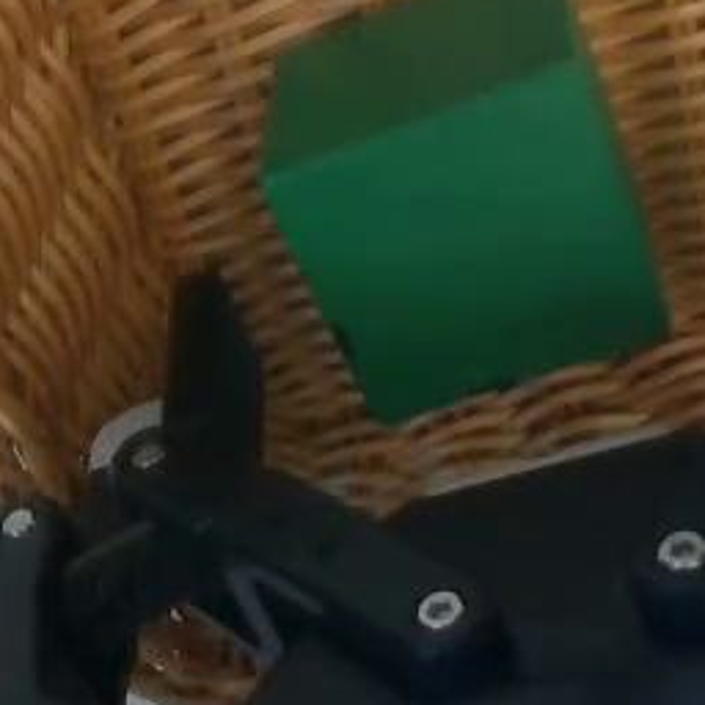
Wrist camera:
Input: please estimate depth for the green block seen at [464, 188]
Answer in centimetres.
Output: about 24.8 centimetres
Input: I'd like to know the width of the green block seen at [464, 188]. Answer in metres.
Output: about 0.052 metres
